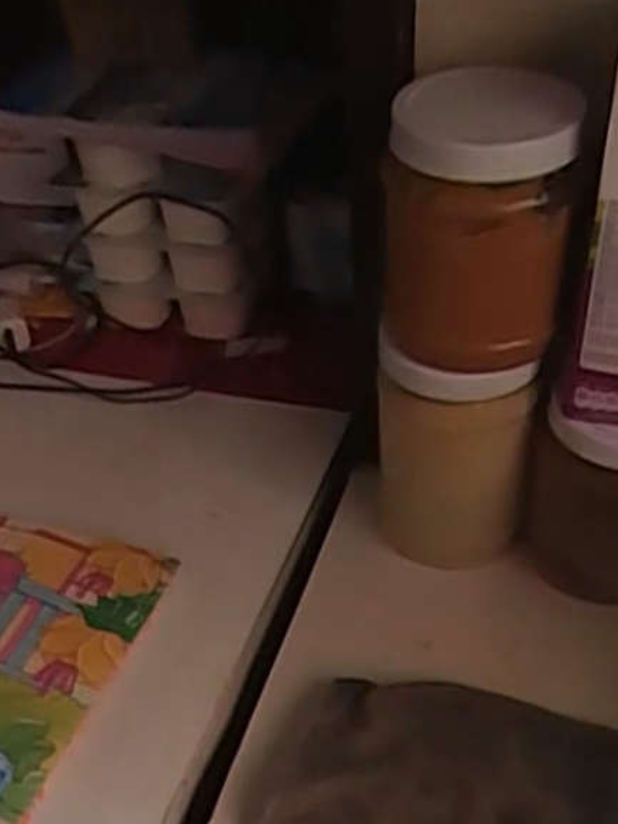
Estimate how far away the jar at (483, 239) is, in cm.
51.5
